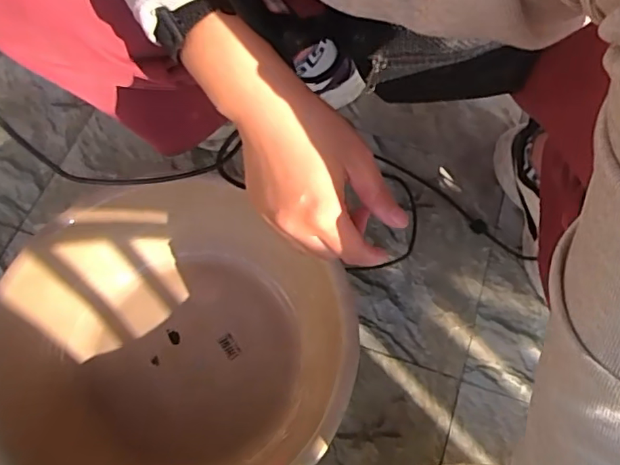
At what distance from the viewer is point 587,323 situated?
213 millimetres

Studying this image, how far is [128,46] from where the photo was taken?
0.420 metres

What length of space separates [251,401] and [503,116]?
0.540m

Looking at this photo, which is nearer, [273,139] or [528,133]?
[273,139]

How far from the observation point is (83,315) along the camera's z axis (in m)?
0.634

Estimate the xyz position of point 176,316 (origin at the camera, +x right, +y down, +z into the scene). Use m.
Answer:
(-0.162, 0.103, 0.665)

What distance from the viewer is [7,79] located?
815mm

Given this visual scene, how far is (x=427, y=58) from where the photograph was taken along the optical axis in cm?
40.7

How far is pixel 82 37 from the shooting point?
409 mm

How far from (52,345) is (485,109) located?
25.88 inches

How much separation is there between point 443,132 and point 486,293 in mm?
249

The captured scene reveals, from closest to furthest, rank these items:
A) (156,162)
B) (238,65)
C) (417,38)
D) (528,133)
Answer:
1. (238,65)
2. (417,38)
3. (528,133)
4. (156,162)

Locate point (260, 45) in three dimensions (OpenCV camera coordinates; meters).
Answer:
(-0.028, -0.110, 0.316)

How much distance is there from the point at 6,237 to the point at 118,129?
8.28 inches

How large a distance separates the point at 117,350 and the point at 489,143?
0.573 meters

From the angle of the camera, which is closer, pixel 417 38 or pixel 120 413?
pixel 417 38

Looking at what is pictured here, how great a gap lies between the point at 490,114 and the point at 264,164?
561 millimetres

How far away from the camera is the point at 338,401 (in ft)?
1.642

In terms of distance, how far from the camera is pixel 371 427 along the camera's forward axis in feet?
1.974

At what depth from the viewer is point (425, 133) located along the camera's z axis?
782 millimetres

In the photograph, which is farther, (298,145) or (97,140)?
(97,140)

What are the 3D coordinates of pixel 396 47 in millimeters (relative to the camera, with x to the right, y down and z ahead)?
(65, -137, 395)

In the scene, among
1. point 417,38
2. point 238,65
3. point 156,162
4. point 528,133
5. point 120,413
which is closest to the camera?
point 238,65
